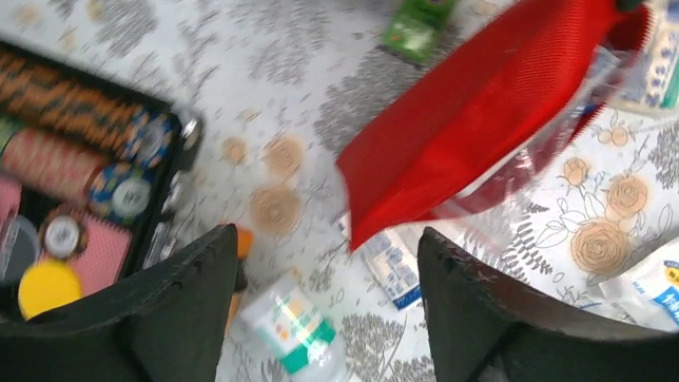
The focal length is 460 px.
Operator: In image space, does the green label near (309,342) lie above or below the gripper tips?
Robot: Below.
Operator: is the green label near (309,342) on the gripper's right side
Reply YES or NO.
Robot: NO.
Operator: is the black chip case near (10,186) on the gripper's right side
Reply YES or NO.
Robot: NO.
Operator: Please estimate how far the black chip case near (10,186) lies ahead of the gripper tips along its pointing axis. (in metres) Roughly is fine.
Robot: 0.14 m.
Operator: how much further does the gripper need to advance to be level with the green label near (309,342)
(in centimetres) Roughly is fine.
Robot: 3 cm.
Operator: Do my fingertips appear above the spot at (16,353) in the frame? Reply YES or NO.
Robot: YES.
